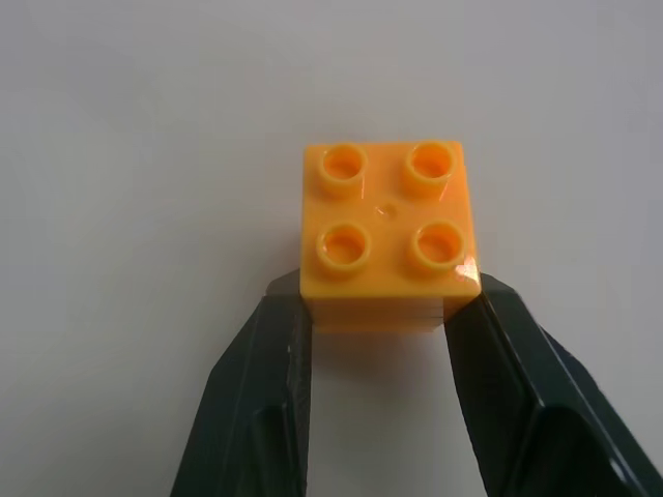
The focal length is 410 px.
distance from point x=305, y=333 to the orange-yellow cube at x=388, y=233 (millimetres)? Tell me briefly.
From point x=305, y=333 to the orange-yellow cube at x=388, y=233 it is 25 mm.

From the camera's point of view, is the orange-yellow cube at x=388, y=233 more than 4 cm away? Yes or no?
yes

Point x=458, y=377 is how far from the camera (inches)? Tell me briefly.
The depth of point x=458, y=377 is 3.3 in.

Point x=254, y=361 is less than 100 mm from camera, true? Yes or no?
yes

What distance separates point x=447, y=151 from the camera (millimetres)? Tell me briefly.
Seen from the camera, point x=447, y=151 lies at a depth of 82 mm.

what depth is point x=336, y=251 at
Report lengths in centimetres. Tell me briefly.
The distance from the camera to point x=336, y=251 is 8.0 cm.

